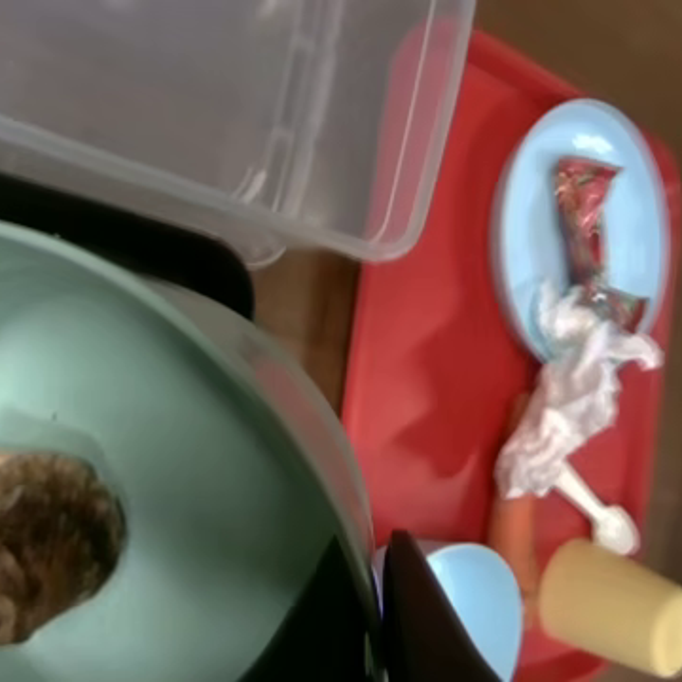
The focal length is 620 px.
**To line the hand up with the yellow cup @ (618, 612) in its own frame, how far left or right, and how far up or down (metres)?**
Right: 0.155 metres / down: 0.257 metres

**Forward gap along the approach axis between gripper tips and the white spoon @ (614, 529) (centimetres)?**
About 28.5 centimetres

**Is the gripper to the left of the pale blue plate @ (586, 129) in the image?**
Yes

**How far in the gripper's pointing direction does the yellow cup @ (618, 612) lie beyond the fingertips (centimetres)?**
About 20.6 centimetres

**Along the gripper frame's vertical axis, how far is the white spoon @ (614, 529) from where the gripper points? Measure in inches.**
Down: 10.2 inches

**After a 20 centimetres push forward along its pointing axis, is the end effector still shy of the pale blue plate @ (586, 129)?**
Yes

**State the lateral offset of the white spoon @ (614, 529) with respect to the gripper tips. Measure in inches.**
Right: 7.1 inches

